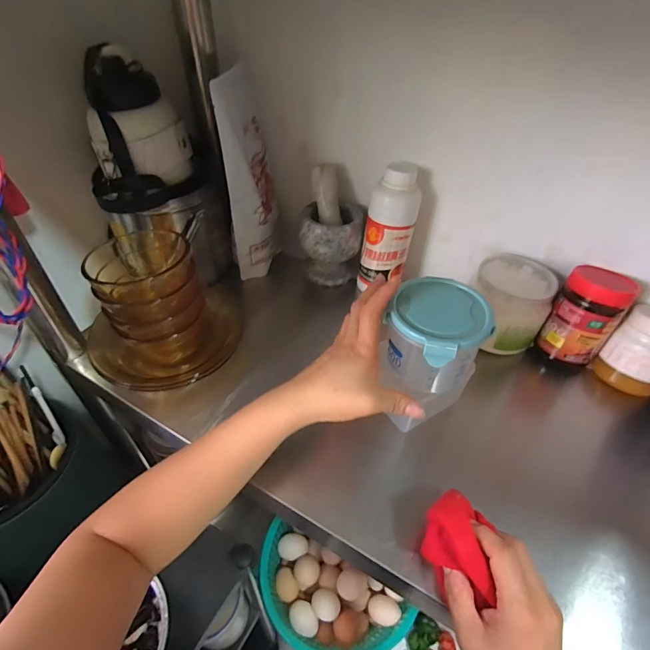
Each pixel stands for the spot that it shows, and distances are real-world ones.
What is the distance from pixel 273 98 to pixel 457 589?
2.110ft

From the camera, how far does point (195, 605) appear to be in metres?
0.555

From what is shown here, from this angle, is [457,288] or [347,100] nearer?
[457,288]

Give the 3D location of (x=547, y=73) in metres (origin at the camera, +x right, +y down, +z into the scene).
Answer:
(0.238, -0.269, 0.420)

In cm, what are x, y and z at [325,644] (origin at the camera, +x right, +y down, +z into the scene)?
(0.1, 51.2, 62.9)

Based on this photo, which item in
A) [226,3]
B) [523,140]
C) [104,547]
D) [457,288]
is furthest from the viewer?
[226,3]

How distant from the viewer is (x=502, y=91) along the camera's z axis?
1.450ft

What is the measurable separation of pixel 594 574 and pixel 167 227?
140.5 cm

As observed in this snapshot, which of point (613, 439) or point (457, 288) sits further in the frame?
point (613, 439)

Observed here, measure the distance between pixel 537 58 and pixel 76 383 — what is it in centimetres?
67.9

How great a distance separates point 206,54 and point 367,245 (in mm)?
327

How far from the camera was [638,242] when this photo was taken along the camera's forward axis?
0.466 m

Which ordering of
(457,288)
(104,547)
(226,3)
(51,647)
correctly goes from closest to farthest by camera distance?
1. (51,647)
2. (104,547)
3. (457,288)
4. (226,3)

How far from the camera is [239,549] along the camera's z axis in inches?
23.31

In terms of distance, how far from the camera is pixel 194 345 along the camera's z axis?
1.695 feet

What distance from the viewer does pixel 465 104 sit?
469mm

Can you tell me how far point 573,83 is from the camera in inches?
16.37

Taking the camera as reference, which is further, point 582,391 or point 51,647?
point 582,391

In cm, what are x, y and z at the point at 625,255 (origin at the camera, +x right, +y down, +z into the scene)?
(36.6, -8.5, 47.9)

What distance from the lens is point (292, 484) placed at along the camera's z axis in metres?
0.543

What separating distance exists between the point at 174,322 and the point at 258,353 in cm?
40.9

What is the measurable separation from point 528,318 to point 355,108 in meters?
0.362

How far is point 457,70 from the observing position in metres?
0.455
